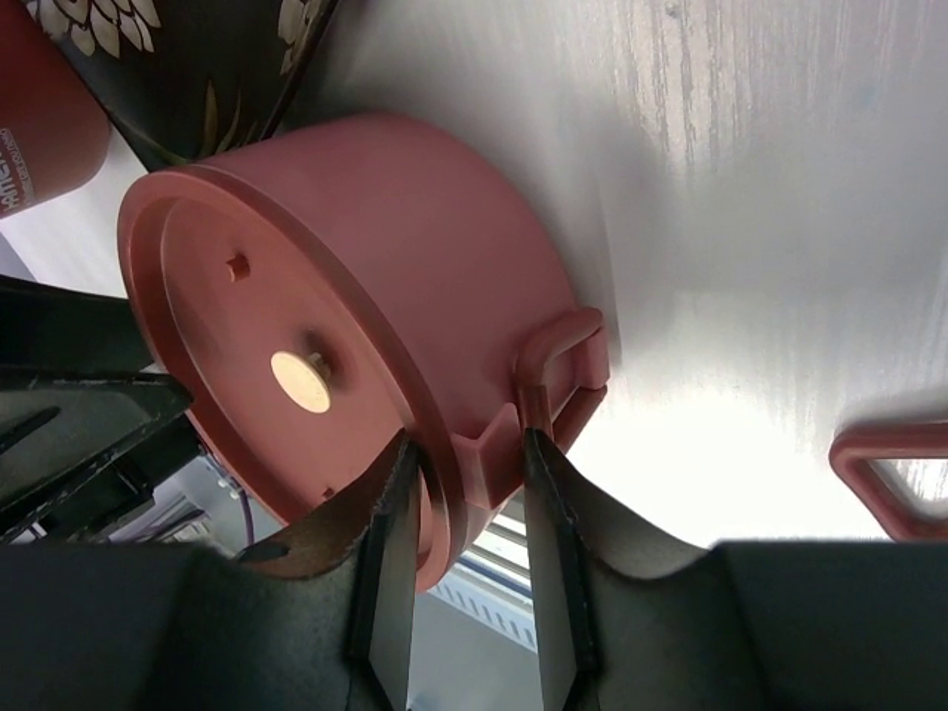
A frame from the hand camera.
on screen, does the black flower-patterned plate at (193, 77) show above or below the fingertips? above
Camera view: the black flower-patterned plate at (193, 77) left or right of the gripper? left
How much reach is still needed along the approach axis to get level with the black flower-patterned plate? 0.141 m
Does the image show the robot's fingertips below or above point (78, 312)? below
